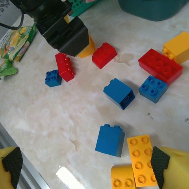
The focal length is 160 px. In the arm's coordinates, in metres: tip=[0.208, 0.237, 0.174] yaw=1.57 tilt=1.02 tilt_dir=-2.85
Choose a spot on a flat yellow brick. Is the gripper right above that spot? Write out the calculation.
Flat yellow brick: pixel (142, 159)
Going straight down, the gripper lands at: (132, 169)
Gap right in the image: about 0.014 m
Gap up in the image: about 0.012 m
Image right, in the arm's axes = (cos(yaw), sin(yaw)) = (cos(1.57), sin(1.57)) = (0.001, 1.000)
Image up, in the arm's axes = (-sin(yaw), cos(yaw)) = (-1.000, 0.001)
Move = gap right * image right + gap up * image up = 0.014 * (0.001, 1.000) + 0.012 * (-1.000, 0.001) = (-0.012, 0.014) m
Goal = tip + move = (0.208, 0.237) + (-0.012, 0.014) = (0.196, 0.251) m
Length of the move = sqrt((-0.012)^2 + 0.014^2) = 0.018 m
Lined up (within 0.02 m)? 0.018 < 0.02, so yes
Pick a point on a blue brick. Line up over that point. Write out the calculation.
Blue brick: pixel (110, 139)
Going straight down, the gripper lands at: (132, 169)
Gap right in the image: about -0.024 m
Gap up in the image: about 0.040 m
Image right, in the arm's axes = (cos(yaw), sin(yaw)) = (cos(1.57), sin(1.57)) = (0.001, 1.000)
Image up, in the arm's axes = (-sin(yaw), cos(yaw)) = (-1.000, 0.001)
Move = gap right * image right + gap up * image up = -0.024 * (0.001, 1.000) + 0.040 * (-1.000, 0.001) = (-0.040, -0.024) m
Goal = tip + move = (0.208, 0.237) + (-0.040, -0.024) = (0.168, 0.213) m
Length of the move = sqrt((-0.040)^2 + (-0.024)^2) = 0.047 m
Lined up already (within 0.02 m)? 0.047 >= 0.02, so no
